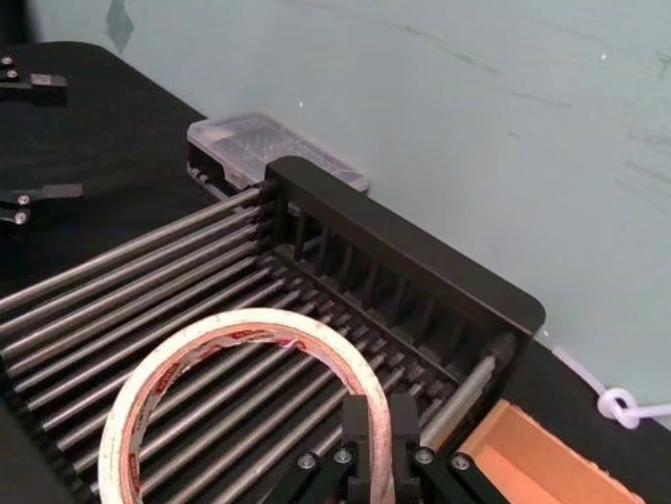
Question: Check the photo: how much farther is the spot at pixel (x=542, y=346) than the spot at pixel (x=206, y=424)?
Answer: 3.7 inches

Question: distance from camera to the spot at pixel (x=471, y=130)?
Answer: 14.9 inches

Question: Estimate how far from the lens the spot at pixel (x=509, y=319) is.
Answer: 11.3 inches

